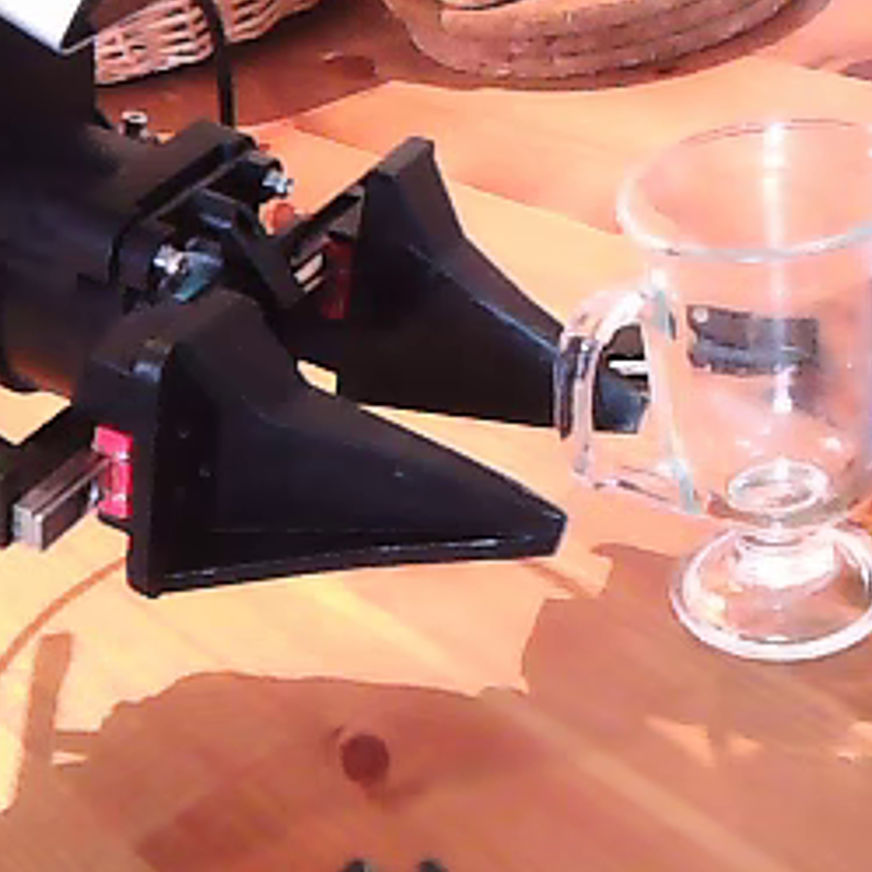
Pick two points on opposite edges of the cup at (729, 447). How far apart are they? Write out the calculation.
Real size ≈ 12.8 cm
Edges: (719, 646), (746, 129)
Size in the image = √((746 - 719)² + (646 - 129)²) = 518 px
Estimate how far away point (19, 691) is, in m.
0.454
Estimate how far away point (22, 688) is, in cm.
45.5
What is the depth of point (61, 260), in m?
0.336
